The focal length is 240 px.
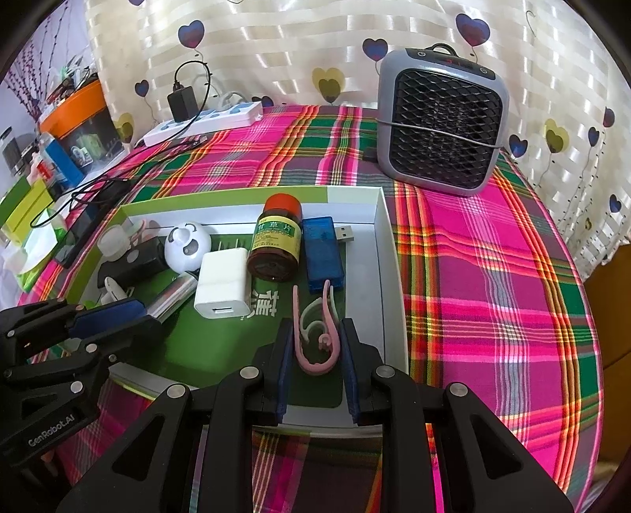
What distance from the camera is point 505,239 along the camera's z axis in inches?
6.60

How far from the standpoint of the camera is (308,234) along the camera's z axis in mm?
157

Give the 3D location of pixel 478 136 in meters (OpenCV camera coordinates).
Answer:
(0.135, -0.105, 0.144)

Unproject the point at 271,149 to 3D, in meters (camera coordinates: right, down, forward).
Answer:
(-0.052, -0.144, 0.277)

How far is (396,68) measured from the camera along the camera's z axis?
13.3 cm

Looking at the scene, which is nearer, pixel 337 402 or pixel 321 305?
pixel 337 402

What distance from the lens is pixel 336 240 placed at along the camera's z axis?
153mm

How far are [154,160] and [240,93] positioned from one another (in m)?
0.215

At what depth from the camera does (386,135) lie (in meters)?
0.180

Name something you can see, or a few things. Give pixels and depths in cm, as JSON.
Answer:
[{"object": "brown medicine bottle", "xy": [276, 245], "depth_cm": 13.4}, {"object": "green-rimmed box", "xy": [389, 253], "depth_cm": 13.3}, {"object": "thin pink clip", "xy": [334, 345], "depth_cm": 10.7}]

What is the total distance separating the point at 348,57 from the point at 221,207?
0.356 meters

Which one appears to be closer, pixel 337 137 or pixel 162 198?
pixel 162 198

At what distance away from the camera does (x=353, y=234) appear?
0.547 feet

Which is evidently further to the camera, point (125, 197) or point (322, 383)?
point (125, 197)

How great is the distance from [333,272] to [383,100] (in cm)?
15.0

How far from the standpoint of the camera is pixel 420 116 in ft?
0.505

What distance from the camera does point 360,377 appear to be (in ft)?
0.249

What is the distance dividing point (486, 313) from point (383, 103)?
179 millimetres
